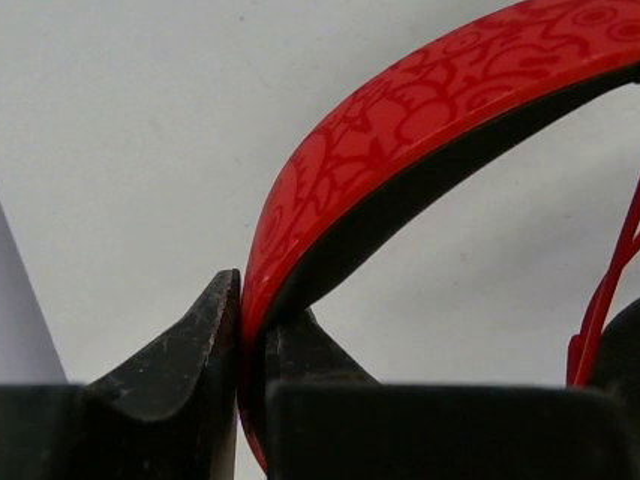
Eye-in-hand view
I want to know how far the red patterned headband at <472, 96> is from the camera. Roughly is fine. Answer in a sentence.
The depth is 3 inches.

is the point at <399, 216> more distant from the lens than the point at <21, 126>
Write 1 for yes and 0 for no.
0

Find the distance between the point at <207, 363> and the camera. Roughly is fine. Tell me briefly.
Somewhere near 3 inches.

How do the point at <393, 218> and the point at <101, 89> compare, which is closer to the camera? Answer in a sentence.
The point at <393, 218> is nearer the lens.

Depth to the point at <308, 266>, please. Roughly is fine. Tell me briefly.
Roughly 4 inches.

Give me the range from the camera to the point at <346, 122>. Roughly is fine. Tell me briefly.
Looks like 4 inches.

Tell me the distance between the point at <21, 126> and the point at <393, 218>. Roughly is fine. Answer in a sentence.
They're about 24 inches apart.

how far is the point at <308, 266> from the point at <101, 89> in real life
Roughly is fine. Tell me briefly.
About 19 inches apart.

